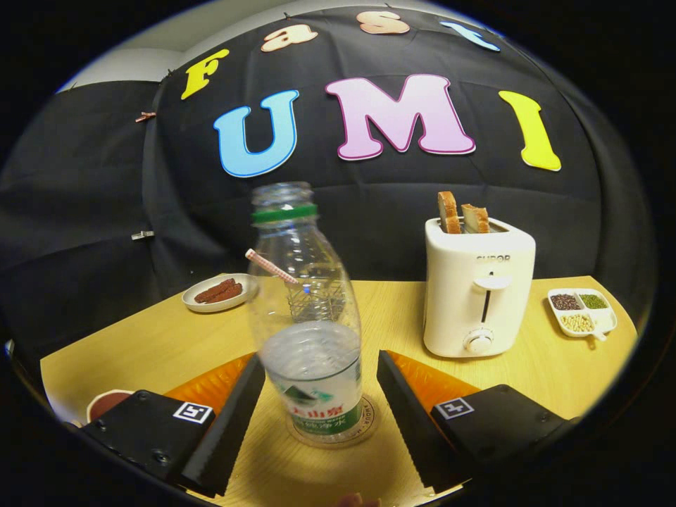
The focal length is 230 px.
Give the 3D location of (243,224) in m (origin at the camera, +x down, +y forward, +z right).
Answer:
(-0.112, 0.706, -0.308)

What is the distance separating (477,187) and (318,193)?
41.3cm

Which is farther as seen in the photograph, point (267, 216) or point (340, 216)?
point (340, 216)

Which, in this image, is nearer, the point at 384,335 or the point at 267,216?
the point at 267,216

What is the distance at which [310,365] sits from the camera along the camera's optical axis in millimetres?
101

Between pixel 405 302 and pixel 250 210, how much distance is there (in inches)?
21.78

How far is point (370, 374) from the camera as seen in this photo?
0.722 ft

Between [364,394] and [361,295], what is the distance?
0.275 meters

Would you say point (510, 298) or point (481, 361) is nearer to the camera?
point (510, 298)

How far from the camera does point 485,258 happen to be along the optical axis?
18.3 centimetres

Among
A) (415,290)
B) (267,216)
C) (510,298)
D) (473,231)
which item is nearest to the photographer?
(267,216)

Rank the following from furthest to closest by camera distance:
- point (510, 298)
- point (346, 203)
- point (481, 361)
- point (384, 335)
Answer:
point (346, 203) → point (384, 335) → point (481, 361) → point (510, 298)

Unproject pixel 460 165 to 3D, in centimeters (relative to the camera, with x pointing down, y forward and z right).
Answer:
(-24.6, 46.9, 30.2)

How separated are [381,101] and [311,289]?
61.8 cm

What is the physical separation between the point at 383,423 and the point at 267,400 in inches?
5.31

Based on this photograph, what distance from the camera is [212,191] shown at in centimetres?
70.3

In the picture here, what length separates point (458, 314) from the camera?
21.0 cm

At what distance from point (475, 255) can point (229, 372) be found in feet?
0.722

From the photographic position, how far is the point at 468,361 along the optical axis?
0.215m

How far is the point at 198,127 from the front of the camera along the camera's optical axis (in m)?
0.645

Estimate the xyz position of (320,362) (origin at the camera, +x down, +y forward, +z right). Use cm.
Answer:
(6.2, 10.2, -0.8)

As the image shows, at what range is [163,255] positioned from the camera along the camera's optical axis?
80.2cm

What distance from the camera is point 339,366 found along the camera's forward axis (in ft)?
0.342
